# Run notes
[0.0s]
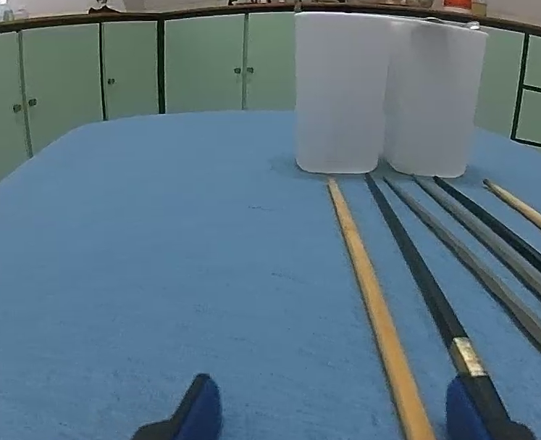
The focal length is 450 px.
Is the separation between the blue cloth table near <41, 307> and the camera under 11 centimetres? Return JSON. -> {"result": false}
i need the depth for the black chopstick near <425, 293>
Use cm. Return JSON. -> {"result_cm": 17.4}
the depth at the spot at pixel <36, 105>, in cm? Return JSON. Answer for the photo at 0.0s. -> {"result_cm": 144.3}
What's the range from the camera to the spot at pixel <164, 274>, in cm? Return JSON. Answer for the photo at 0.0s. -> {"result_cm": 19.7}
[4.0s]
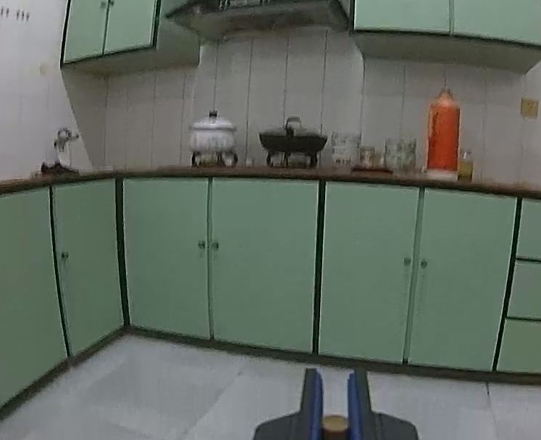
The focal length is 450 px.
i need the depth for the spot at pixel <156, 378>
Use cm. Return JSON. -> {"result_cm": 164.8}
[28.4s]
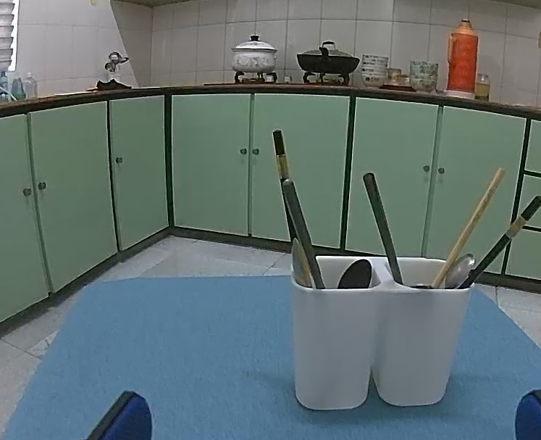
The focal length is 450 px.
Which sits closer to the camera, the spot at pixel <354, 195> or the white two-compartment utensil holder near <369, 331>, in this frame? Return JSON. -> {"result": "white two-compartment utensil holder near <369, 331>"}
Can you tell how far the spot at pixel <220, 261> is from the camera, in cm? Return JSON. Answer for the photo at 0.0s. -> {"result_cm": 20.7}
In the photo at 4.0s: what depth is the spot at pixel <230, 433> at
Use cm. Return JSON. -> {"result_cm": 129.5}
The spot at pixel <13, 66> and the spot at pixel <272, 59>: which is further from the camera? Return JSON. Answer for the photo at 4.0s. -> {"result": "spot at pixel <272, 59>"}
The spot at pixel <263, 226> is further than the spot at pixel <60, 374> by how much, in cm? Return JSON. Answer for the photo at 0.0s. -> {"result_cm": 10.9}
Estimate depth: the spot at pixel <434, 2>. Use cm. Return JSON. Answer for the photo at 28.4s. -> {"result_cm": 204.2}
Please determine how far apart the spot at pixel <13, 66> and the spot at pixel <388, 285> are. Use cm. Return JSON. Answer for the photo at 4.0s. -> {"result_cm": 201.8}
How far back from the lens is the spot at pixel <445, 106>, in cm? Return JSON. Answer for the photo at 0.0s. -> {"result_cm": 31.9}
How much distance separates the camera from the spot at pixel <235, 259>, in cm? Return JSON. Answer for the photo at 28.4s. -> {"result_cm": 206.7}
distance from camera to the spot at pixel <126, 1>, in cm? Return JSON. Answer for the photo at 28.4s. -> {"result_cm": 243.0}
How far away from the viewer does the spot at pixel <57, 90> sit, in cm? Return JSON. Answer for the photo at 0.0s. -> {"result_cm": 153.4}
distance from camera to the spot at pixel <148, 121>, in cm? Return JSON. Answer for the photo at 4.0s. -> {"result_cm": 251.7}
